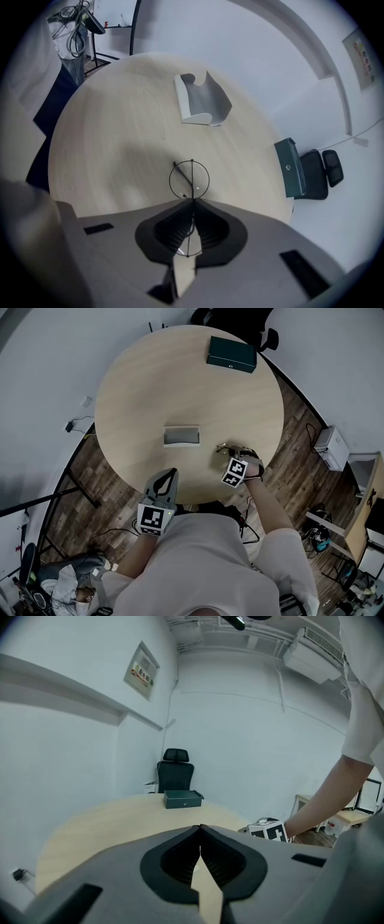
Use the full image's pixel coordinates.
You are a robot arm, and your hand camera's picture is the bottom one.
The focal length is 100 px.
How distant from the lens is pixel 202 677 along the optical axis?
53.45 inches

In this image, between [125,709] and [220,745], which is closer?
[125,709]

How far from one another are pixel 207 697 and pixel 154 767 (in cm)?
128.8

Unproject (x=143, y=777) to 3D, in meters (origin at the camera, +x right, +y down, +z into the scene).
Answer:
(-0.607, 0.083, 1.239)

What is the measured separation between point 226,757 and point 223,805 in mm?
691

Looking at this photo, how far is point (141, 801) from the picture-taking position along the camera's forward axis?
26.65 inches

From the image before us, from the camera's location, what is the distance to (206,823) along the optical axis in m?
0.509

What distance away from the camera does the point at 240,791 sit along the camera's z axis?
4.587 feet

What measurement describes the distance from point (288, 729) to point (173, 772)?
72.85 inches

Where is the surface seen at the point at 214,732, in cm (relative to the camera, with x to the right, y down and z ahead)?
(31.0, -53.3, 140.0)

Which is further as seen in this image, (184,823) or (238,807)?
(238,807)

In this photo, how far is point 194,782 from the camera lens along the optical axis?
1.515m

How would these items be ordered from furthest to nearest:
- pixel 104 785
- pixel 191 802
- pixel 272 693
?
pixel 272 693 > pixel 104 785 > pixel 191 802

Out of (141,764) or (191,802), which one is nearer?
(191,802)

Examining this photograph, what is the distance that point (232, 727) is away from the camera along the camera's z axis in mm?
1346

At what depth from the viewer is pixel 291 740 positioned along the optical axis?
3.882ft

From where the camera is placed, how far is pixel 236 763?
1.380 m

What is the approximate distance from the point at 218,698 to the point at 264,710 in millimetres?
693

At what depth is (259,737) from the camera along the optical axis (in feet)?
4.217

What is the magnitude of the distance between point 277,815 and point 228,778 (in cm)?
105.7

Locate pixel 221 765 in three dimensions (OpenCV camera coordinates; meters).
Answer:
(0.408, -0.059, 1.421)

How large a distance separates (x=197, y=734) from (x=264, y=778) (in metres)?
1.139

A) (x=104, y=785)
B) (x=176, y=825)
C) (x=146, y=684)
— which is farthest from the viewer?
(x=146, y=684)
